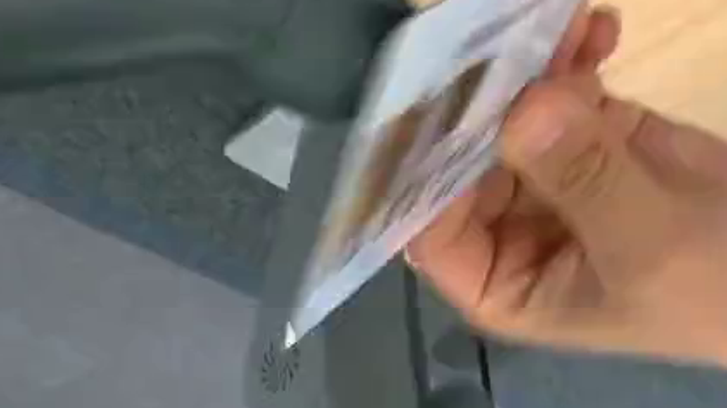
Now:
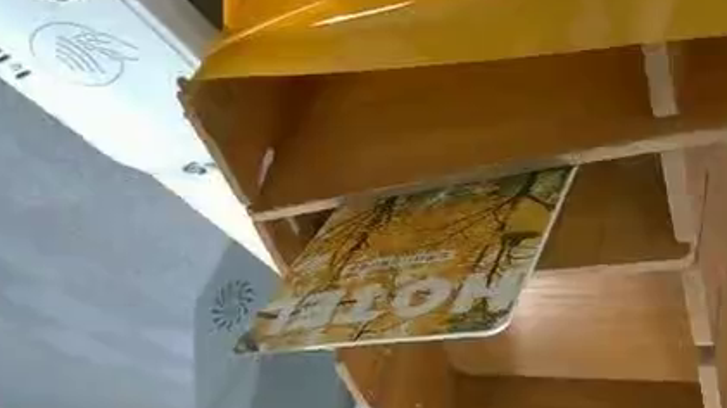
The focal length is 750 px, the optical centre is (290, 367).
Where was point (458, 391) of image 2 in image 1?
out of view
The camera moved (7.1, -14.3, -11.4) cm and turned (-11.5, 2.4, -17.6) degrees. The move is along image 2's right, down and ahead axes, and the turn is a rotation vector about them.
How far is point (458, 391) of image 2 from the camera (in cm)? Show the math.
In image 1: out of view, so can't triangulate
Estimated depth ≈ 27.3 cm
